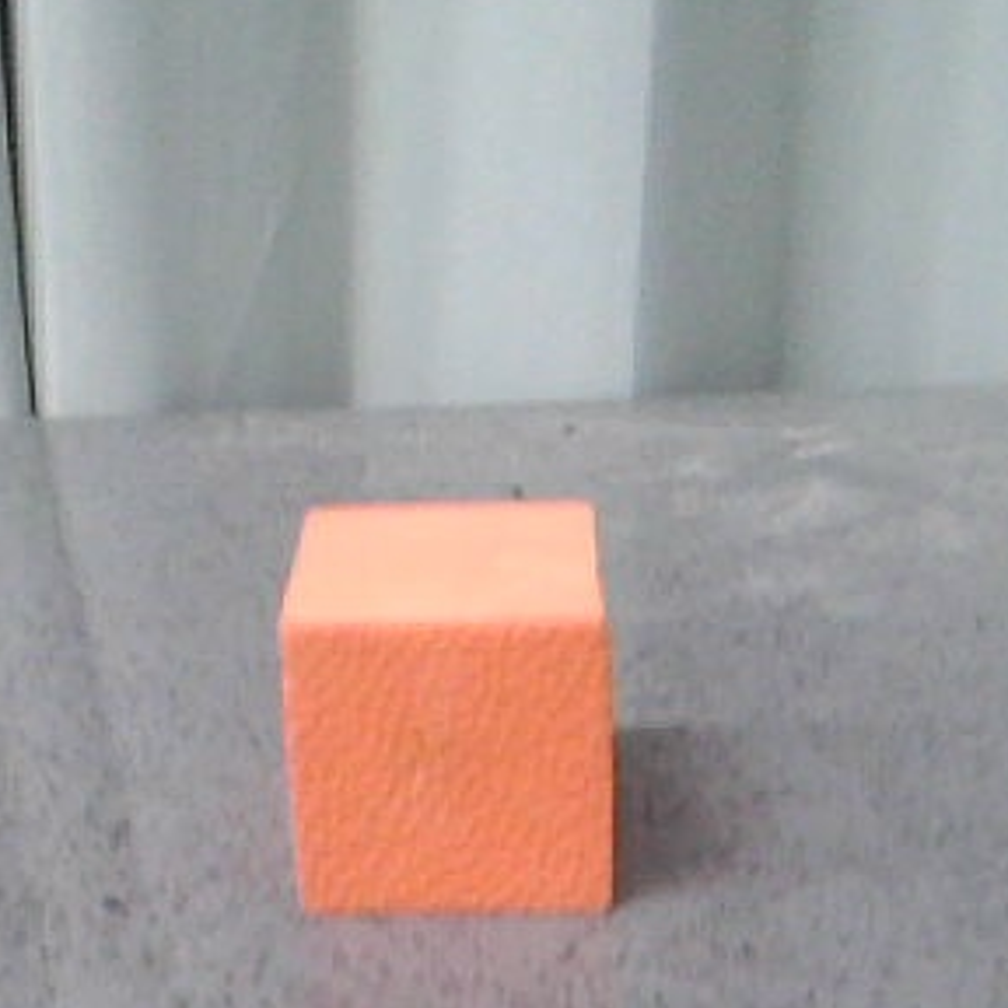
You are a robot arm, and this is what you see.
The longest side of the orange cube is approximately eighty-two millimetres.
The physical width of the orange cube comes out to fifty-eight millimetres.
